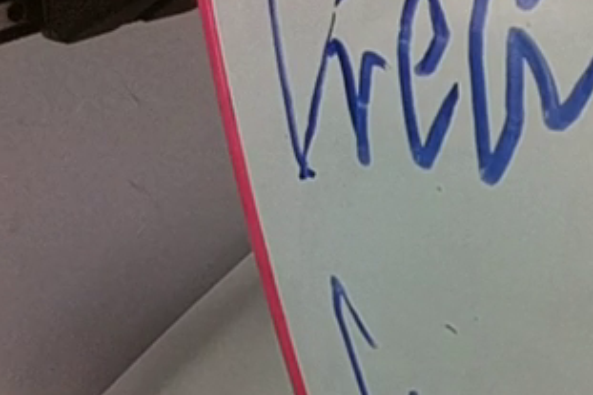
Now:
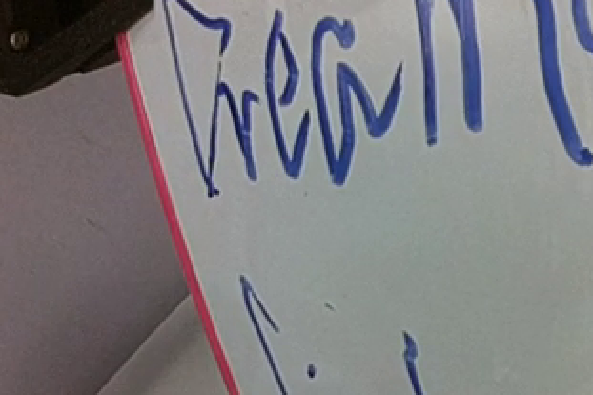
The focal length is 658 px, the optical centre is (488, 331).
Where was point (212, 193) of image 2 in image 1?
[305, 174]
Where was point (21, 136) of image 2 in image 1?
[66, 91]
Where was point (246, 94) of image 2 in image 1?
[368, 56]
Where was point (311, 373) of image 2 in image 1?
out of view
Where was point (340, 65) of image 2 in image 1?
[513, 31]
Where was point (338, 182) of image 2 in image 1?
[489, 179]
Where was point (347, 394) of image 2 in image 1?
out of view
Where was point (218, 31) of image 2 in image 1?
out of view
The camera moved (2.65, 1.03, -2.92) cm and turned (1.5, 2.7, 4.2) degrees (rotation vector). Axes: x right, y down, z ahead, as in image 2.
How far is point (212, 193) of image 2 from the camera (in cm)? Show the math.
Match in image 1: (305, 174)
Lens distortion: too large to triangulate
Depth: about 17.2 cm
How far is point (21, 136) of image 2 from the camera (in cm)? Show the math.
Match in image 1: (66, 91)
Lens distortion: too large to triangulate
Depth: about 46.6 cm
